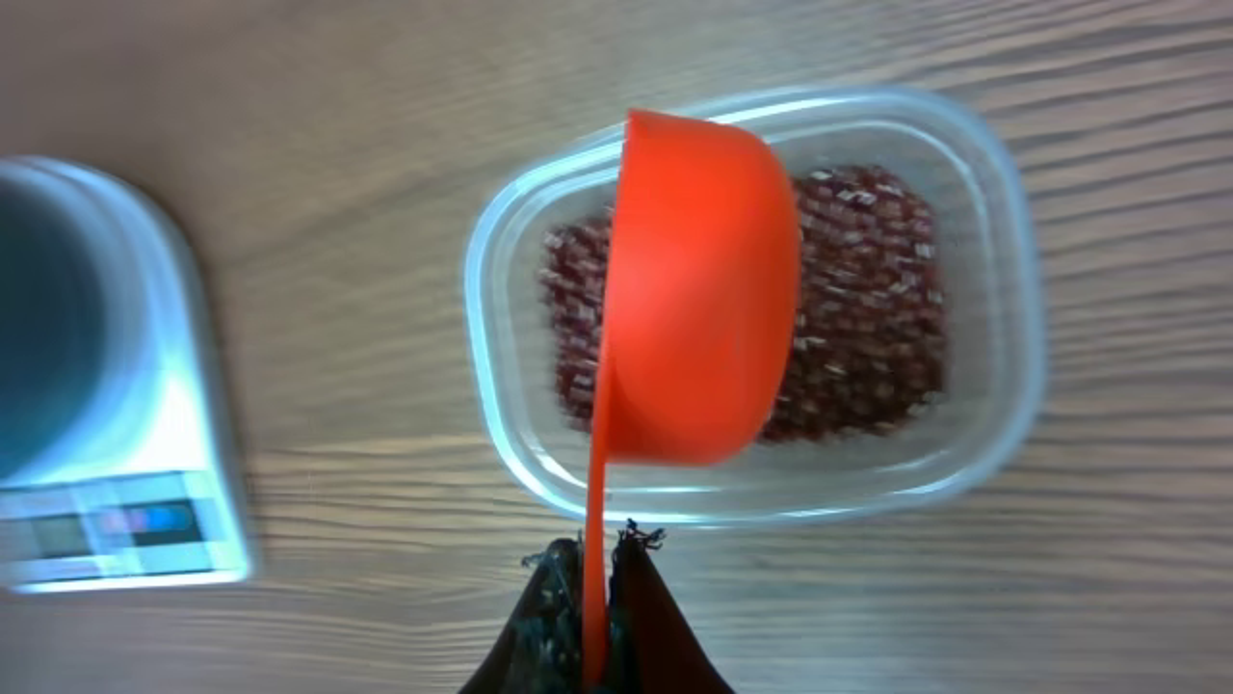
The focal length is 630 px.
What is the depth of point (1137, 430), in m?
0.21
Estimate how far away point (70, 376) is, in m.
0.26
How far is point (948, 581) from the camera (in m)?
0.24
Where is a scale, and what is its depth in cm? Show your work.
Location: (122, 482)
Opposite edges: (127, 186), (127, 587)
Span in the image = 587 − 186 = 401 px
Actual span ≈ 21.1 cm
Distance = focal length × actual span ÷ span in the image = 630 × 21.1 ÷ 401 = 33.1 cm
